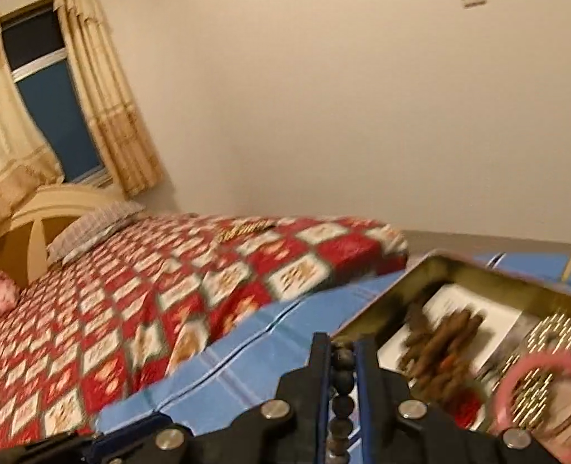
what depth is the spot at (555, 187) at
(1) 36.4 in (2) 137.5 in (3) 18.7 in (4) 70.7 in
1
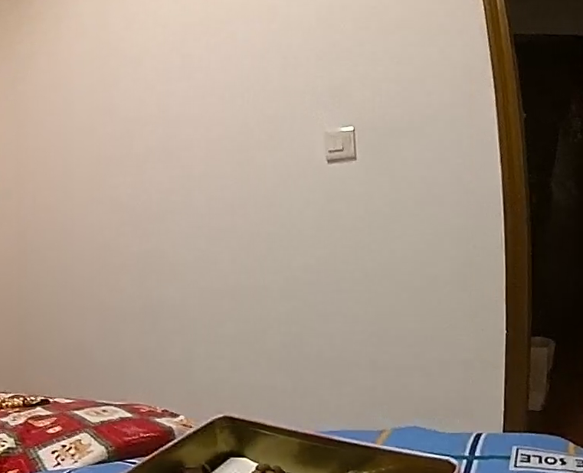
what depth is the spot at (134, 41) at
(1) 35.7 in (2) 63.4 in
2
